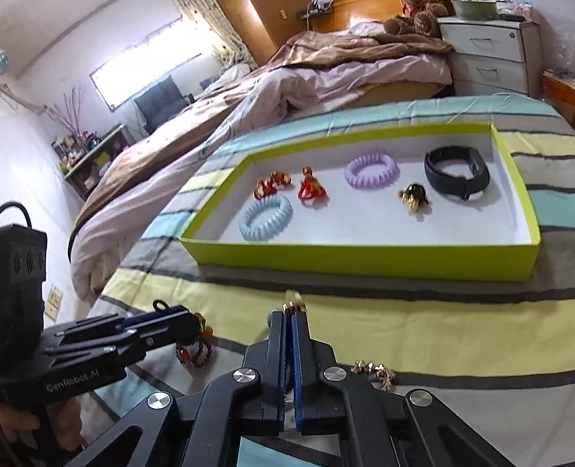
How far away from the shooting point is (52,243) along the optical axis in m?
1.342

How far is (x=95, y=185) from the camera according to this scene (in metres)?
2.124

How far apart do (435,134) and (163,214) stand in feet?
1.234

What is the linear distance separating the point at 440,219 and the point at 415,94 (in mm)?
1034

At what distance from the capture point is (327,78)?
87.0 cm

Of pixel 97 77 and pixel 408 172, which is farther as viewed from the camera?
pixel 97 77

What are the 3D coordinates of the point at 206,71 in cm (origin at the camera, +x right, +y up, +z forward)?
(-85.9, 176.0, 249.7)

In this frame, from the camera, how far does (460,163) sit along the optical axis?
211 millimetres

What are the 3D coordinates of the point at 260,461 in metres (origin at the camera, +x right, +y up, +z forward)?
(-0.014, -0.122, 0.109)

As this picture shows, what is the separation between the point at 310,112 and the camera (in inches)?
32.82

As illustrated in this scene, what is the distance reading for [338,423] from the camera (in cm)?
6.1

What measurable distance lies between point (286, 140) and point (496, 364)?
380 mm

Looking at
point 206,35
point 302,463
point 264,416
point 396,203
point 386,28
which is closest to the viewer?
point 264,416

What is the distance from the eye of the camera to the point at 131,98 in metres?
2.242

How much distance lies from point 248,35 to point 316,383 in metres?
2.948

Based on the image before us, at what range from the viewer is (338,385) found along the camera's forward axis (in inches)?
2.72

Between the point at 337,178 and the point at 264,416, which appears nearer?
the point at 264,416

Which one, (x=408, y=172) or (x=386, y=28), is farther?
(x=386, y=28)

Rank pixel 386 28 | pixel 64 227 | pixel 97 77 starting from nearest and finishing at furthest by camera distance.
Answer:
pixel 386 28 → pixel 64 227 → pixel 97 77

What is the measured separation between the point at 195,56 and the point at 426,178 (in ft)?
10.077

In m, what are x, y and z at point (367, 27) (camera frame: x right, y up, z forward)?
(0.515, 1.351, 1.362)

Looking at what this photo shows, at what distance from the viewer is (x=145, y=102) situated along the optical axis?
88.27 inches

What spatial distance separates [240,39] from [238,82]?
884mm
